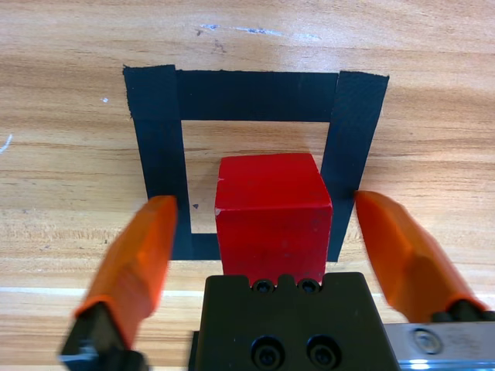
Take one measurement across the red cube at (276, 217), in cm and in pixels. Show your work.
True span ≈ 3.9 cm
Edge pixels: (216, 220), (331, 216)
Apparent span = √((331 − 216)² + (220 − 216)²) = 115 px
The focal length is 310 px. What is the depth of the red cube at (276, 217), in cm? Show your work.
Depth = focal length × true span / apparent span = 310 × 3.9 / 115 = 10.5 cm
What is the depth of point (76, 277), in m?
0.179
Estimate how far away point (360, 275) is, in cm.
7.9
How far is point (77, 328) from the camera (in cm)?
7.3
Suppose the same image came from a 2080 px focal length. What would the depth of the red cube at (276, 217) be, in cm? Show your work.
Depth = focal length × true span / apparent span = 2080 × 3.9 / 115 = 70.5 cm
